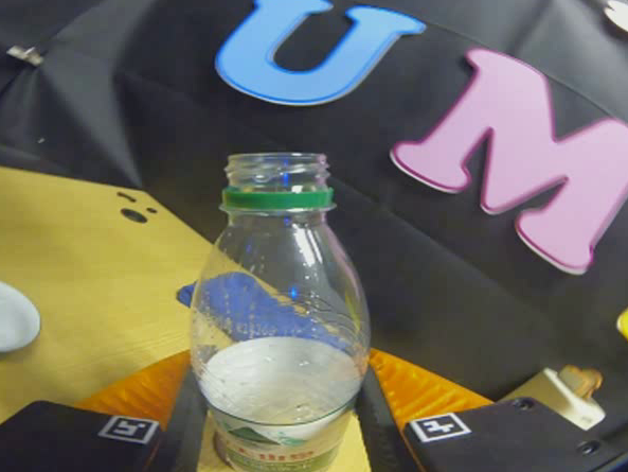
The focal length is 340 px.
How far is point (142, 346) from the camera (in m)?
0.32
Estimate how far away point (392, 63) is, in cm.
48.3
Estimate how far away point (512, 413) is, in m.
0.07
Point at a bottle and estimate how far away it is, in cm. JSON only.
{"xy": [280, 302], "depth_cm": 10.1}
